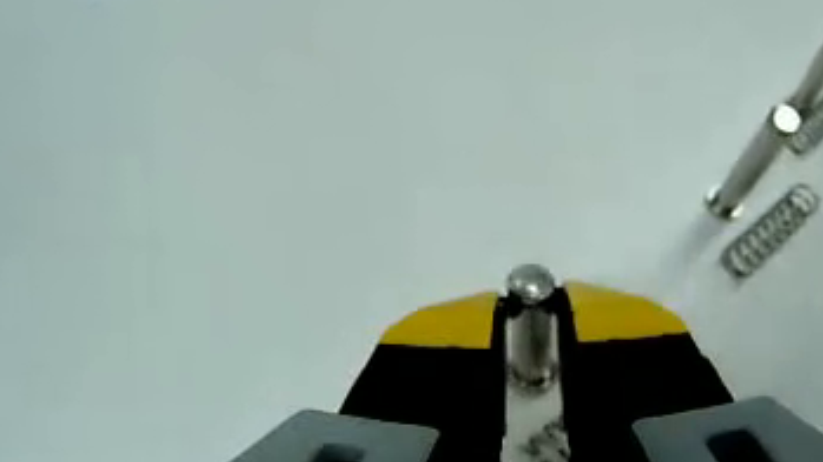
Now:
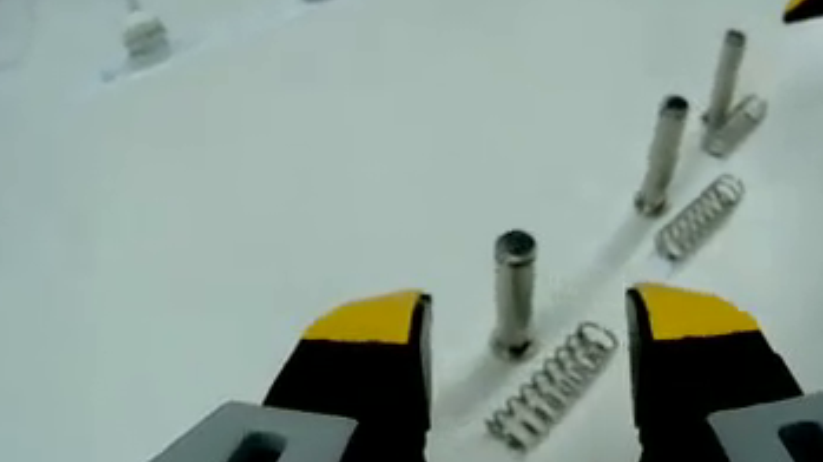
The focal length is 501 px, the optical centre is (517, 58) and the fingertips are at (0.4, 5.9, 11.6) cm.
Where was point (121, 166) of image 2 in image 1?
[140, 86]
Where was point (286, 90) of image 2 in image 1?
[328, 0]
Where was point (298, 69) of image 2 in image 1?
out of view
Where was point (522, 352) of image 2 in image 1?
[540, 385]
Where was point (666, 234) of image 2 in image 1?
[735, 246]
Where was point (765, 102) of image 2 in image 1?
out of view
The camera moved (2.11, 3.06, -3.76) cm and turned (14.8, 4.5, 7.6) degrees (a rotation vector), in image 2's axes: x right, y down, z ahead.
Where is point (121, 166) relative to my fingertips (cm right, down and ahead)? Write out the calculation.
Same point in image 1: (140, 86)
Lens distortion: too large to triangulate
Depth by eye ≈ 21.7 cm
Right of the camera ≈ -22.8 cm
Down from the camera ≈ 6.2 cm
Offset = (right, down, depth) - fingertips = (-22.8, 6.2, 21.7) - (0.4, 5.9, 11.6) = (-23.2, 0.3, 10.1) cm
Is that point where the fingertips would close? no
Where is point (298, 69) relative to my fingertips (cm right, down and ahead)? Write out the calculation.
Same point in image 1: out of view, so can't triangulate
Depth by eye ≈ 31.7 cm
Right of the camera ≈ -14.8 cm
Down from the camera ≈ 0.7 cm
Offset = (right, down, depth) - fingertips = (-14.8, 0.7, 31.7) - (0.4, 5.9, 11.6) = (-15.2, -5.2, 20.1) cm
Is that point where the fingertips would close? no
